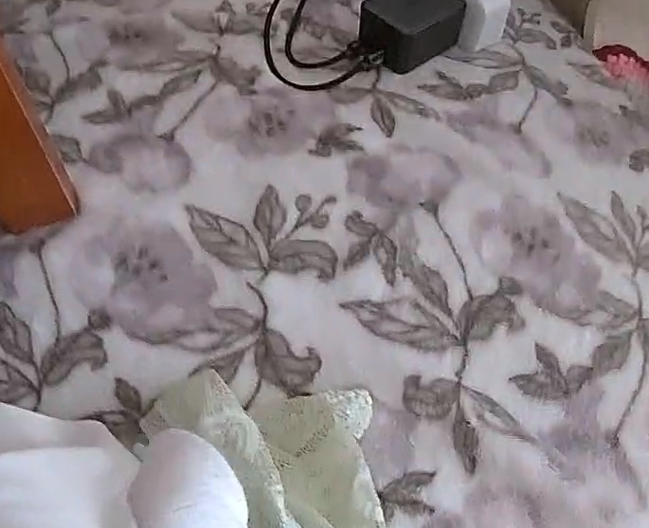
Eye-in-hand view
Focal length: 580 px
Is the spot at pixel (587, 303) less than 6 in from the camera? (Y/N)
N
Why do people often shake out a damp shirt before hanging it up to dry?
Shaking it out loosens creases, so it dries with fewer wrinkles.
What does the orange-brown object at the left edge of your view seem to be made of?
Wood, by the look of it
Is the spot at pixel (313, 464) further away from the camera than the spot at pixel (180, 318)? (Y/N)
N
Estimate the distance between the camera and the floral blanket seen at (514, 292). Give it in inches. Use a full sentence.
The floral blanket seen at (514, 292) has a depth from the camera of 11.5 in.
Which of the spot at pixel (472, 162) and the spot at pixel (372, 311) is at the greater distance from the camera? Use a full sentence.
Comparing the spot at pixel (472, 162) with the spot at pixel (372, 311), the object at greater depth is the spot at pixel (472, 162).
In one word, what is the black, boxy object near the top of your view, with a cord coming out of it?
Adapter
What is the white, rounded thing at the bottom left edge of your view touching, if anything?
It appears to be touching or right beside a pale green lacy cloth.
